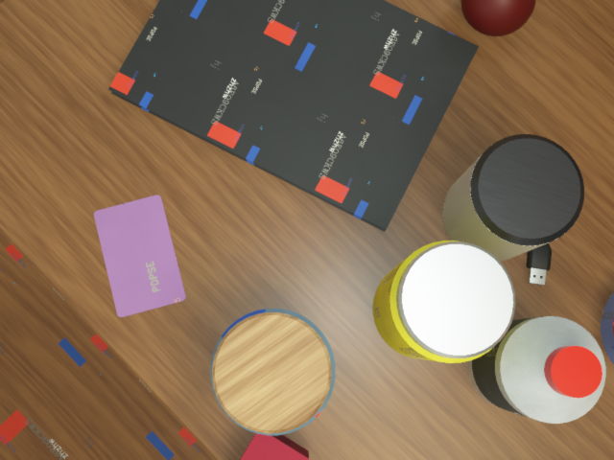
Checking the jar seen at 445,303 against the spot at pixel 79,402, the one with less depth is the jar seen at 445,303.
The can seen at 515,196 has a depth from the camera of 49.3 centimetres.
The photo places the plug seen at 538,264 at a depth of 58.8 centimetres.
Of the spot at pixel 519,216 and the spot at pixel 554,87, the one in front from the camera's view is the spot at pixel 519,216.
The 3D distance between the card seen at 139,256 and the spot at pixel 261,411 comes to 18.0 centimetres.
